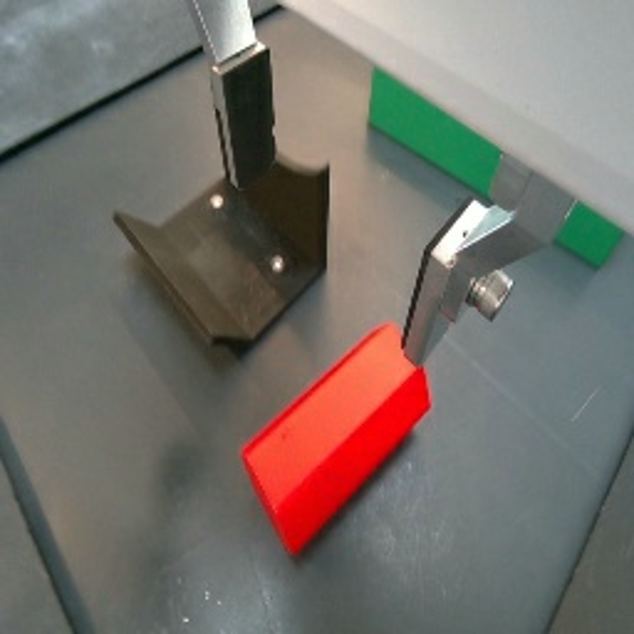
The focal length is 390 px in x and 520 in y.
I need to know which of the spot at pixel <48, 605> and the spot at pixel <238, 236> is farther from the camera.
spot at pixel <238, 236>

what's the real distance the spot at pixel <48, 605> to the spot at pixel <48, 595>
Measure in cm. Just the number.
0.4

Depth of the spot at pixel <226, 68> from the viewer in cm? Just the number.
14.7

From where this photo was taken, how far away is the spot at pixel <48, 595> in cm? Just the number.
19.2

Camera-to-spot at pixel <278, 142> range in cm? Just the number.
38.0

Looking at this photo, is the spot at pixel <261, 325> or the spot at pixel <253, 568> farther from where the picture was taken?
spot at pixel <261, 325>

